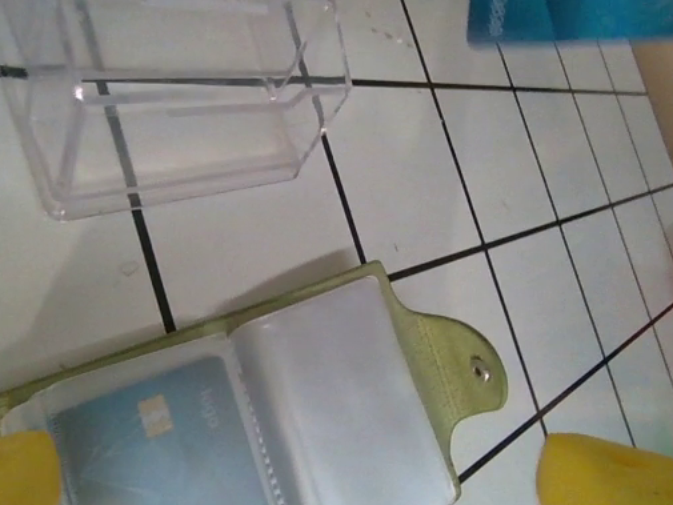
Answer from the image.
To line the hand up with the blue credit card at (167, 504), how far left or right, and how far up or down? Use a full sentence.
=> To center the blue credit card at (167, 504) on the tool axis, the gripper moves 3.7 centimeters to the left and 5.8 centimeters down.
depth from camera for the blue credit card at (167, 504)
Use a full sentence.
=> The estimated depth of the blue credit card at (167, 504) from the camera is 15.3 centimeters.
